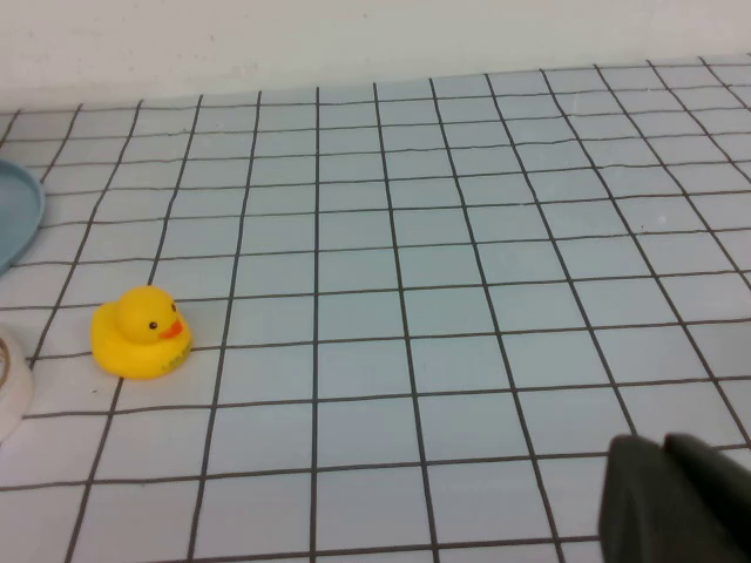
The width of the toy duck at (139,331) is 4.0 centimeters.
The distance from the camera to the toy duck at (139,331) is 29.0 centimeters.
